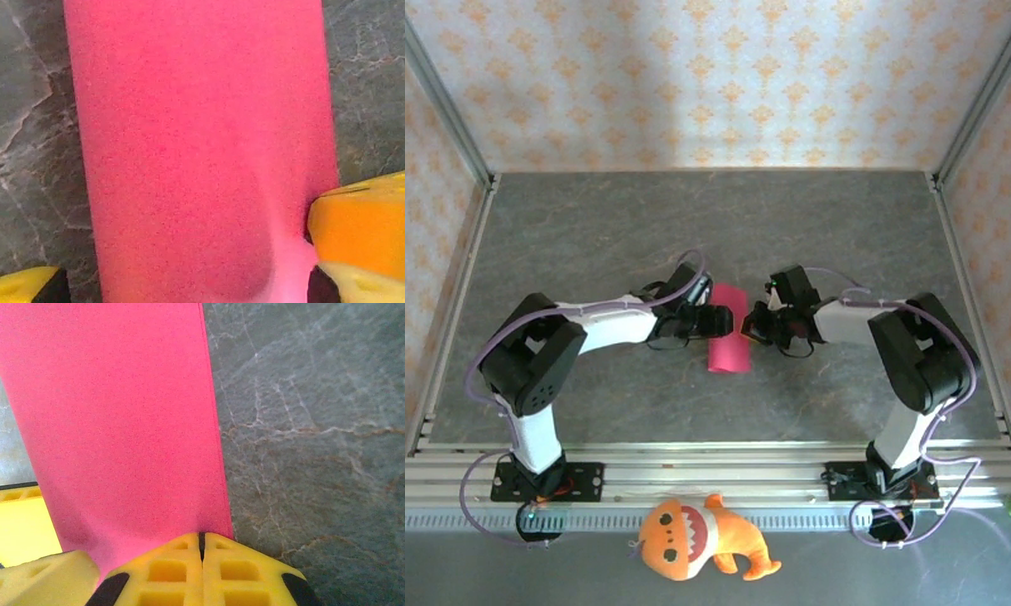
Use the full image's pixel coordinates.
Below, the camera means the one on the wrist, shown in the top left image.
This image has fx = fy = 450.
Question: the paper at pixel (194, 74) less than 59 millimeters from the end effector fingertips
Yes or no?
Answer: yes

